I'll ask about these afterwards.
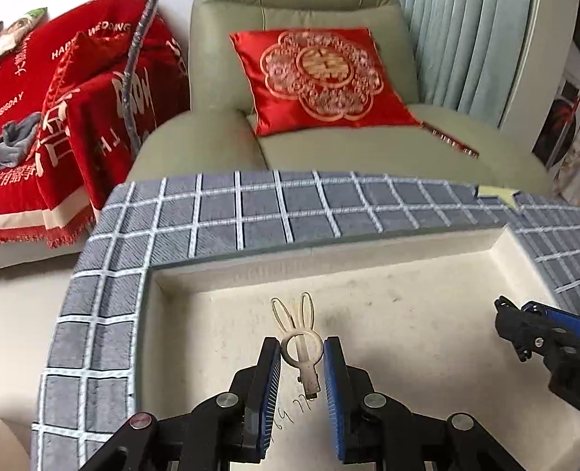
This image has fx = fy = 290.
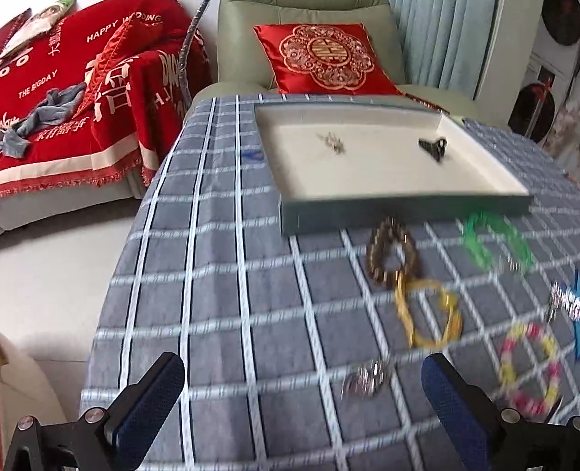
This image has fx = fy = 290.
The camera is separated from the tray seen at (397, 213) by 21 cm.
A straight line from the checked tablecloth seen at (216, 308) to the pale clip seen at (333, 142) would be 24 cm long.
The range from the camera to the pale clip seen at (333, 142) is 32 cm.
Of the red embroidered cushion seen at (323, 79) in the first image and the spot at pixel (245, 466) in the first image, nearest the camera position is the spot at pixel (245, 466) in the first image.
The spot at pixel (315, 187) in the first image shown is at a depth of 28 cm.
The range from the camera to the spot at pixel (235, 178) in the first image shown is 28 cm.
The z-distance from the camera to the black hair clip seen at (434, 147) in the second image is 31 cm.
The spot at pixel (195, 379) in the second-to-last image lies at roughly 14 cm from the camera.
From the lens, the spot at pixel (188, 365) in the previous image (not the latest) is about 15 cm away.
